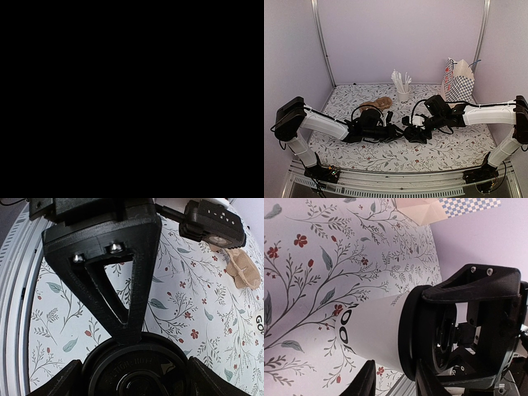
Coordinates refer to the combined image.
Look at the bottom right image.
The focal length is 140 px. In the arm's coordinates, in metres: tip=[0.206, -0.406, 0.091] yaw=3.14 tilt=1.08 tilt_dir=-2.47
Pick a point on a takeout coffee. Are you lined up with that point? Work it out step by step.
Takeout coffee: pixel (373, 330)
Going straight down, the gripper lands at: (395, 366)
Error right in the picture ≈ 0.005 m (measured parallel to the ground, though from here the point appears left of the landing spot)
Error up in the picture ≈ 0.025 m
Picture right, in the arm's axes = (cos(yaw), sin(yaw)) = (cos(3.14), sin(3.14)) = (-1.000, 0.002)
Picture up, in the arm's axes = (-sin(yaw), cos(yaw)) = (-0.002, -1.000)
Move = error right × picture right + error up × picture up = 0.005 × (-1.000, 0.002) + 0.025 × (-0.002, -1.000) = (-0.005, -0.025) m
Target = tip + move = (0.206, -0.406) + (-0.005, -0.025) = (0.201, -0.431) m
Length of the move = √((-0.005)² + (-0.025)²) = 0.025 m
Lined up (within 0.02 m)? 0.025 ≥ 0.02, so no
